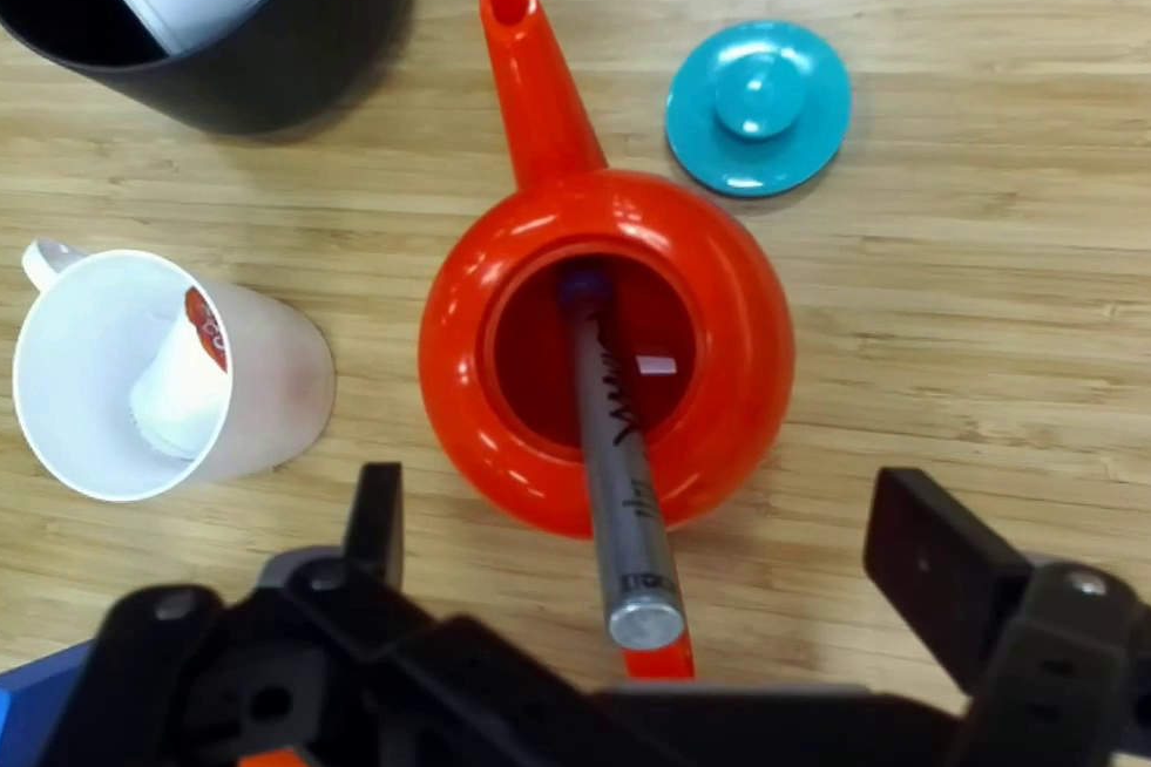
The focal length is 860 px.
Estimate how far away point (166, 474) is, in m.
0.268
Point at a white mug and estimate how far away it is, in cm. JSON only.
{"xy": [271, 387], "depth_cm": 26.4}
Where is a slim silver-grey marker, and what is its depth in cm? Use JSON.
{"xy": [617, 446], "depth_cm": 18.6}
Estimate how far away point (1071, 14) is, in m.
0.264
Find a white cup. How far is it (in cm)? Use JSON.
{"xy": [183, 398], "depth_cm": 27.6}
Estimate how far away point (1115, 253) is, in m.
0.259
